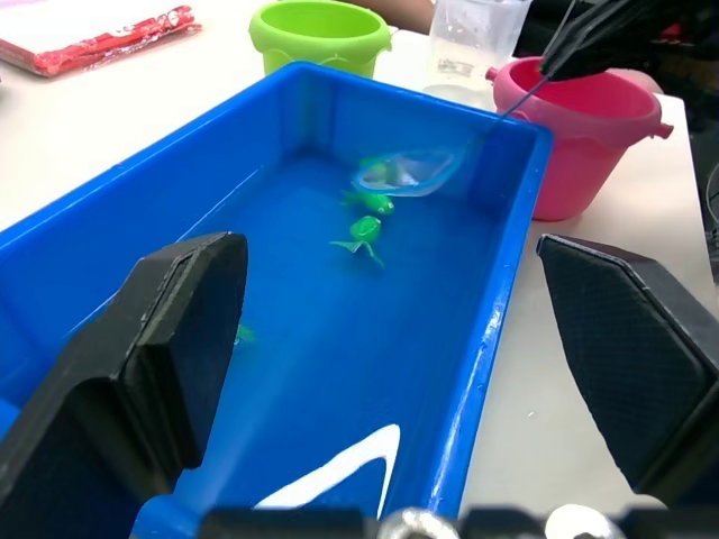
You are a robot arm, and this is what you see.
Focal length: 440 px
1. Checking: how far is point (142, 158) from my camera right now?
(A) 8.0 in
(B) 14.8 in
A
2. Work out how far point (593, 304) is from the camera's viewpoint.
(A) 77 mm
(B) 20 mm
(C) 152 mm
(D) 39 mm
A
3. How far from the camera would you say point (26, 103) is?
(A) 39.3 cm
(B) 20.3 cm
A
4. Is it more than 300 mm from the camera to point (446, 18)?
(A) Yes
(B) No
A
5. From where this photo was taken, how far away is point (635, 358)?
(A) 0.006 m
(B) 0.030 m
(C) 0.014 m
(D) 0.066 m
D
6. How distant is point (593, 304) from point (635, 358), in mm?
13 mm
